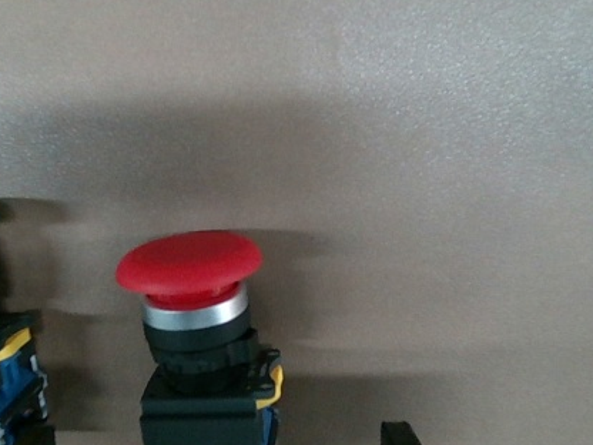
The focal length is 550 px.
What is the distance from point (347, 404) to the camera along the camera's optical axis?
0.177 m

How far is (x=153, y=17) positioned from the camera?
0.155 metres

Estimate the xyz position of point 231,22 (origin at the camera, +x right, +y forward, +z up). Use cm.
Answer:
(-1.8, 15.4, 5.6)

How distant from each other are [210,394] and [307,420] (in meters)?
0.045

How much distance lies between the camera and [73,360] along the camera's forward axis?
0.178 m

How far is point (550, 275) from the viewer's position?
0.165 metres

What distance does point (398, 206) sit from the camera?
0.534ft

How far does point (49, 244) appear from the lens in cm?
17.0

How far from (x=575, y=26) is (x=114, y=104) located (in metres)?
0.128

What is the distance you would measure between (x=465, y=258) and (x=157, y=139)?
9.7cm

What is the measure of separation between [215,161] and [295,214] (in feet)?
0.093

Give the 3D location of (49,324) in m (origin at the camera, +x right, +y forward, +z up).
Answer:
(-0.082, 0.176, -0.034)

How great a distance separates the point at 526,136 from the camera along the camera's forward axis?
157 millimetres

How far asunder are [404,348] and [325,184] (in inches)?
2.22

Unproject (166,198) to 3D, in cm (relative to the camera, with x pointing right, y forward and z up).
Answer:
(-4.0, 16.6, 0.7)

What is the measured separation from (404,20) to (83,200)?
107 mm

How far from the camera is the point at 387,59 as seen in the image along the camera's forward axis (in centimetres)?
15.4

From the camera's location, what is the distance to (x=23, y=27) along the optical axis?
157 millimetres
